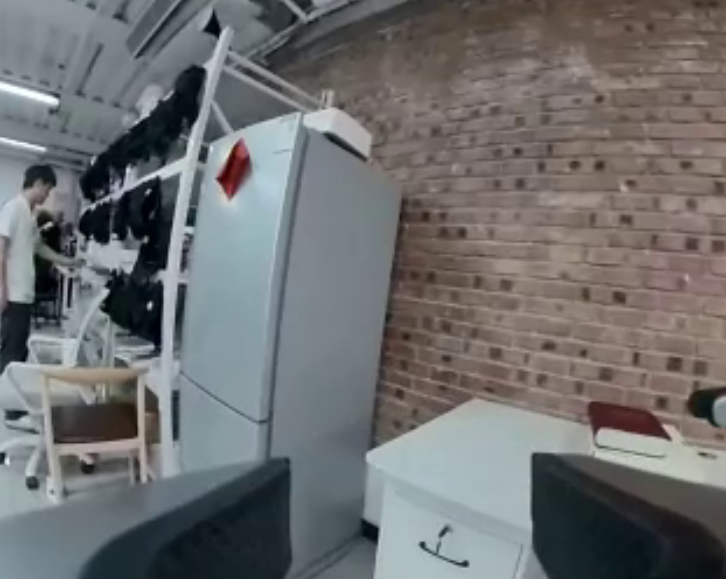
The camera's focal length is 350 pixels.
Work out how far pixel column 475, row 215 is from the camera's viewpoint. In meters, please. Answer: 1.213 m
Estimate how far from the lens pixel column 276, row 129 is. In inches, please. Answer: 37.9 in
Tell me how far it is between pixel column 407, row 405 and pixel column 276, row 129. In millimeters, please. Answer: 1070 mm
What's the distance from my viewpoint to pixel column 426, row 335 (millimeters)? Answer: 1308 mm
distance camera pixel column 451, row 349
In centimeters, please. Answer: 123.6 cm
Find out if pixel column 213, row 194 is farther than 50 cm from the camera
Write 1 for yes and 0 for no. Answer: 1
